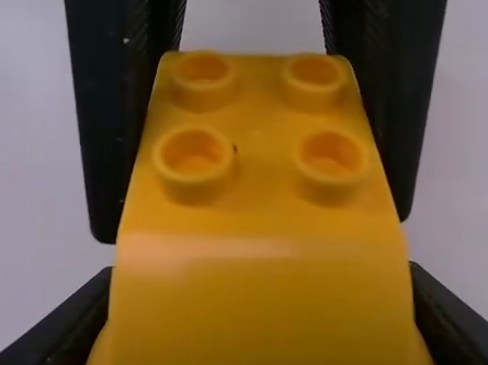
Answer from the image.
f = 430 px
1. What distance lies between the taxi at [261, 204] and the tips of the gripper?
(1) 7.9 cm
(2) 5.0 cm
(2) 5.0 cm
